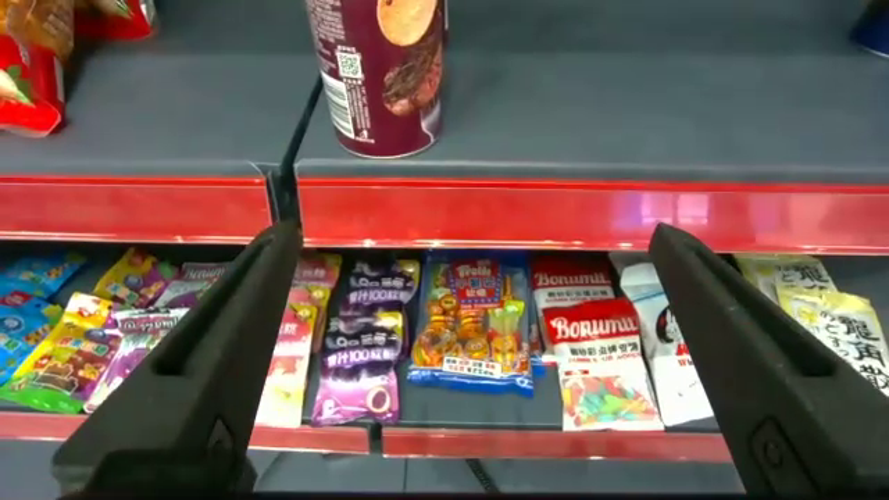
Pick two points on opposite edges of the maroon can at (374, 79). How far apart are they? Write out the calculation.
Real size ≈ 6.3 cm
Edges: (322, 79), (442, 79)
Apparent size = 442 - 322 = 120 px
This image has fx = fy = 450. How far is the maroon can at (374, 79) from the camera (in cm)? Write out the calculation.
Distance from the camera = focal length · real size / apparent size = 450 · 6.3 / 120 = 23.6 cm
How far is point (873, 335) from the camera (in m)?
0.622
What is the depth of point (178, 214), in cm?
27.1
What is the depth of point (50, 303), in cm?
69.8
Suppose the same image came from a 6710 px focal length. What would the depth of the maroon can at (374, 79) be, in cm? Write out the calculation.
Distance from the camera = focal length · real size / apparent size = 6710 · 6.3 / 120 = 352.3 cm
